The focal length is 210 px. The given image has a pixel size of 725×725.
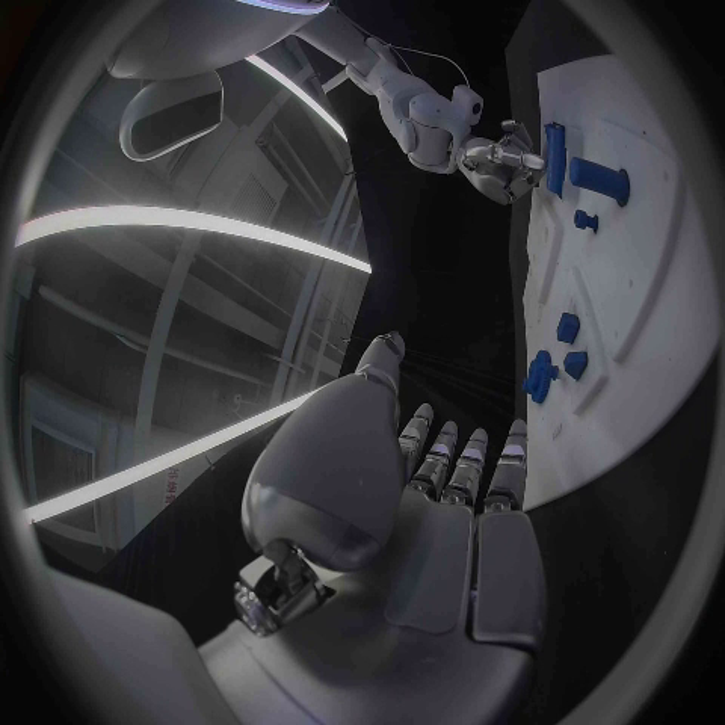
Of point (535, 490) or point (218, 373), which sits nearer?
point (535, 490)

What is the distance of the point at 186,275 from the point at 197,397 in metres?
1.097

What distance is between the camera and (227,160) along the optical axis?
1.620 m

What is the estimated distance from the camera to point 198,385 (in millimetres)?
1865

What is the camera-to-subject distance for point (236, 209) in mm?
1921

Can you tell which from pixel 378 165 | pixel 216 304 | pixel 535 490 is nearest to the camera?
pixel 535 490

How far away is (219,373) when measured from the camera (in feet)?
6.855

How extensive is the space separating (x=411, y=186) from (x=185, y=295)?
7.193ft

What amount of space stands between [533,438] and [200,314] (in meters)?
2.528

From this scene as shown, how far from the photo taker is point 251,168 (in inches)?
74.43

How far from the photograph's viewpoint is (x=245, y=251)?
78.85 inches

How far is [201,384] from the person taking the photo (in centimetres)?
189.9

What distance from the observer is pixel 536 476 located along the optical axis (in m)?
0.179

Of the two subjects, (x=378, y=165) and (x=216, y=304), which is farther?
(x=216, y=304)

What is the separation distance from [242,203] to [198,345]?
1.464 meters

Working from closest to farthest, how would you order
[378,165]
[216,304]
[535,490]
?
1. [535,490]
2. [378,165]
3. [216,304]

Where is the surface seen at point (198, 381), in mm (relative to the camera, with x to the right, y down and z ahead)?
(-1879, 165, 1854)

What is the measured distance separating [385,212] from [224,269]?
175.2 cm

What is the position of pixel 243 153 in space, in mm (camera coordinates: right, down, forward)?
(-1489, -2070, 1739)

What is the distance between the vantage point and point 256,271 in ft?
7.203

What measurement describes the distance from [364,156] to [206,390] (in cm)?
251.3

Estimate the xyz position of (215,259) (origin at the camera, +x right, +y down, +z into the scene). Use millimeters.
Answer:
(-1582, -882, 1712)
